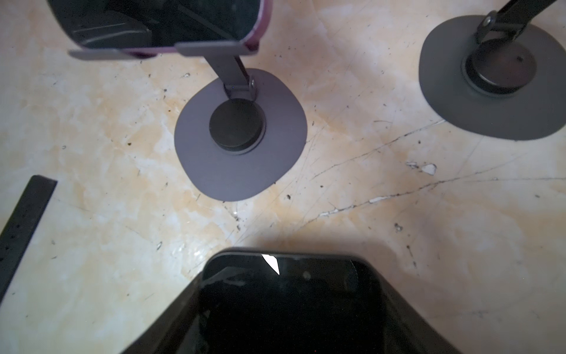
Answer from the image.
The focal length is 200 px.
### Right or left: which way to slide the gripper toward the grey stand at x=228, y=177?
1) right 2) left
2

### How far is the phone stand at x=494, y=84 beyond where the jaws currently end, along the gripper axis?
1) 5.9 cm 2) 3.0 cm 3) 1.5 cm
1

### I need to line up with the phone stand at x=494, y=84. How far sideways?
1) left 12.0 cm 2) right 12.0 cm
2

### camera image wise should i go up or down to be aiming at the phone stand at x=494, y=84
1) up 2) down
1

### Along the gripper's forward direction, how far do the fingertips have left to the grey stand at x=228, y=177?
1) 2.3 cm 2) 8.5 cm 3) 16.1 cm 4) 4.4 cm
4

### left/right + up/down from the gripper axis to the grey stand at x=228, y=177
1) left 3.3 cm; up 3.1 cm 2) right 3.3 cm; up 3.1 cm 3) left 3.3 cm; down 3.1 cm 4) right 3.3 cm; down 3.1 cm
1

